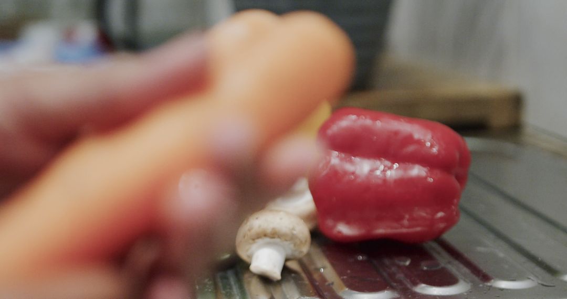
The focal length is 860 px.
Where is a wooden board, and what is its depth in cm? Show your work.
Pixel: (438, 97)
Opposite edges: (349, 93), (519, 108)
Apparent size = √((519 − 349)² + (108 − 93)²) = 171 px
Physical size ≈ 16.3 cm
Distance from the camera = focal length × physical size / apparent size = 860 × 16.3 / 171 = 82.0 cm
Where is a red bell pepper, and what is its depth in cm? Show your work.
Pixel: (388, 177)
Opposite edges: (311, 177), (466, 177)
Apparent size = 466 − 311 = 155 px
Physical size ≈ 8.9 cm
Distance from the camera = focal length × physical size / apparent size = 860 × 8.9 / 155 = 49.4 cm
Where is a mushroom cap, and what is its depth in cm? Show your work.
Pixel: (273, 234)
Opposite edges: (236, 234), (310, 234)
Apparent size = 310 − 236 = 74 px
Physical size ≈ 3.9 cm
Distance from the camera = focal length × physical size / apparent size = 860 × 3.9 / 74 = 45.3 cm
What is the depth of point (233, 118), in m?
0.290
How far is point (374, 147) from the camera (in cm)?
50.8
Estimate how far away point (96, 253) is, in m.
0.287
